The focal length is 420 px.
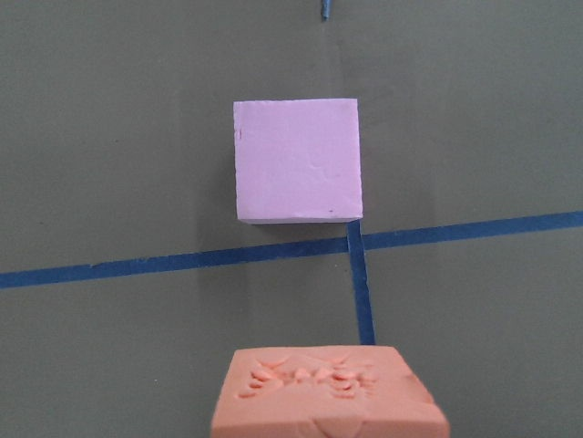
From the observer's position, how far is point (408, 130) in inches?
10.70

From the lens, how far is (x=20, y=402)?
264 mm

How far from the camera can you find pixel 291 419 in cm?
11.4

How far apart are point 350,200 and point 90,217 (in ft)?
0.551

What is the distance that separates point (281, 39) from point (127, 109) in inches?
4.28

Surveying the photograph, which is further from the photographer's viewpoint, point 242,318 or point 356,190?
point 242,318

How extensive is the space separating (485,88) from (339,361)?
21.5cm

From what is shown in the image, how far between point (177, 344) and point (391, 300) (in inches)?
5.41

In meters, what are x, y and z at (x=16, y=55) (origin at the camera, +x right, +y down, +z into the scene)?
(-0.178, -0.107, 0.273)

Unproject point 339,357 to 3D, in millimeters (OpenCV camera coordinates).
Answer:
(17, 47, 147)

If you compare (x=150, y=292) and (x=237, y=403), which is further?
(x=150, y=292)

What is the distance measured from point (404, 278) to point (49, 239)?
0.227 metres

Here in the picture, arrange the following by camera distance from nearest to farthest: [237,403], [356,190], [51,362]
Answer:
[237,403], [356,190], [51,362]

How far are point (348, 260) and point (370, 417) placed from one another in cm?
15.8

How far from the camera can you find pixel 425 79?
273mm

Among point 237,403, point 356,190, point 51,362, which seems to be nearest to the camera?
point 237,403

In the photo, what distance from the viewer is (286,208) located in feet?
0.691

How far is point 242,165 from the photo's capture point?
0.212 metres

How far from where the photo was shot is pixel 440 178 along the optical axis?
0.887ft

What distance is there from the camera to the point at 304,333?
0.266 meters

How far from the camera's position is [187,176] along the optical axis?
0.888ft

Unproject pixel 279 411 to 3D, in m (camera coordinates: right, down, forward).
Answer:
(-0.003, 0.053, 0.117)

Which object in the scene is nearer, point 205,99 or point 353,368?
point 353,368
